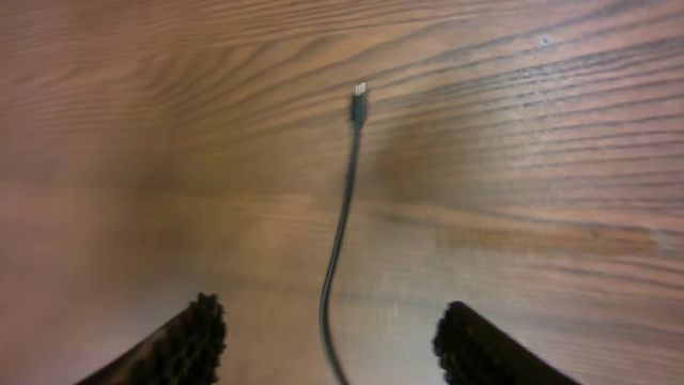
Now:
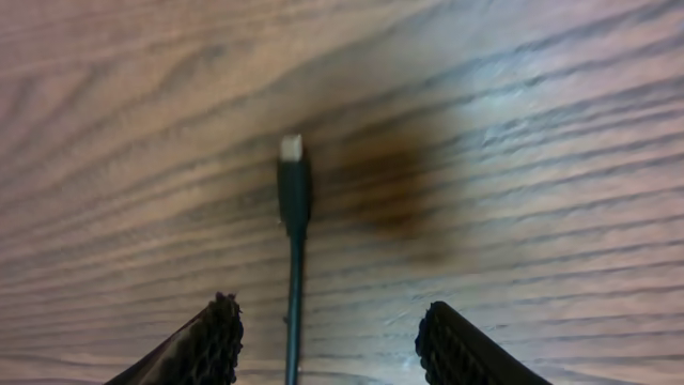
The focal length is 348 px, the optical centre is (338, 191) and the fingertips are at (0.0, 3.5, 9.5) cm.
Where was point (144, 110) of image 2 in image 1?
[285, 67]
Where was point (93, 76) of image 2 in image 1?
[263, 48]
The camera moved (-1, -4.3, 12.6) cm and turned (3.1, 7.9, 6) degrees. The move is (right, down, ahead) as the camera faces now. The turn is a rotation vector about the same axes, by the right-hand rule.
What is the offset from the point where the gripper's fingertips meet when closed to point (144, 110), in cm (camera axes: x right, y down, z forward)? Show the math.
In image 1: (285, 67)
Lens distortion: small
Without the rotation = (285, 67) rotated by (-3.1, -7.9, -6) degrees = (224, 93)
Parallax in x = 224 - 144 = 80 px
Pixels from centre = 224 - 338 = -114 px
Depth = (focal length * move right - pixels from centre * move ahead) / parallax = (348 * (-1) - (-114) * 12.6) / 80 = (-348 - (-1436.4)) / 80 = 1088.4 / 80 = 13.6 cm
Right of the camera = (x - centre x) * depth / focal length = (144 - 338) * 13.6 / 348 = -7.6 cm
Down from the camera = (y - centre y) * depth / focal length = (110 - 191) * 13.6 / 348 = -3.2 cm
From the fingertips = (right, down, depth) - fingertips = (-7.6, -3.2, 13.6) - (0.0, 3.5, 9.5) = (-7.6, -6.7, 4.1) cm
Between the fingers? no
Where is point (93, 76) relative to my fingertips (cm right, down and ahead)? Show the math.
In image 1: (263, 48)
Lens distortion: small
Without the rotation = (263, 48) rotated by (-3.1, -7.9, -6) degrees = (199, 75)
Parallax in x = 199 - 93 = 106 px
Pixels from centre = 199 - 338 = -139 px
Depth = (focal length * move right - pixels from centre * move ahead) / parallax = (348 * (-1) - (-139) * 12.6) / 106 = (-348 - (-1751.4)) / 106 = 1403.4 / 106 = 13.2 cm
Right of the camera = (x - centre x) * depth / focal length = (93 - 338) * 13.2 / 348 = -9.3 cm
Down from the camera = (y - centre y) * depth / focal length = (76 - 191) * 13.2 / 348 = -4.4 cm
From the fingertips = (right, down, depth) - fingertips = (-9.3, -4.4, 13.2) - (0.0, 3.5, 9.5) = (-9.3, -7.9, 3.7) cm
Between the fingers? no
